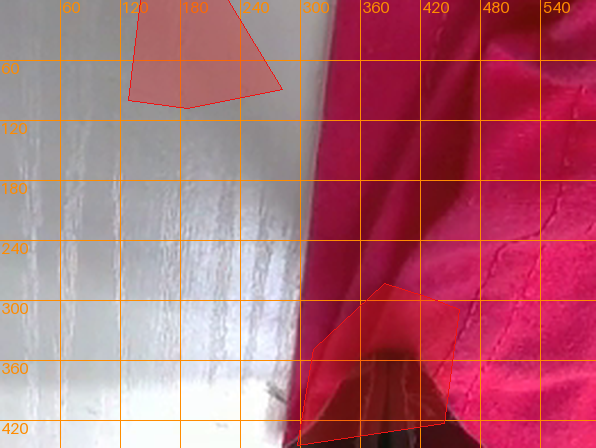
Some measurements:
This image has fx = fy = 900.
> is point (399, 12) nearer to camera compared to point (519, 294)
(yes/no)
yes
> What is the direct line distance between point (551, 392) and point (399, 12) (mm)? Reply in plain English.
Point (551, 392) and point (399, 12) sit about 71 millimetres from each other.
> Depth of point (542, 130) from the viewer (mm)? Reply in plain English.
Point (542, 130) has a depth from the camera of 115 millimetres.
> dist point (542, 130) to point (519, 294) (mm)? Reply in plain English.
Between point (542, 130) and point (519, 294), the distance is 28 millimetres.
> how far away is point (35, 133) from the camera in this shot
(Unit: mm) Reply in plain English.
The distance from the camera to point (35, 133) is 117 millimetres.
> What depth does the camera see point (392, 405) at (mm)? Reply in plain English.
Point (392, 405) appears at a camera distance of 112 millimetres.
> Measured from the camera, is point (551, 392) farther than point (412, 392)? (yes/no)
yes
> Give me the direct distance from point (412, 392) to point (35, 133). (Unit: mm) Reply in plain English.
A straight line from point (412, 392) to point (35, 133) would be 60 millimetres long.
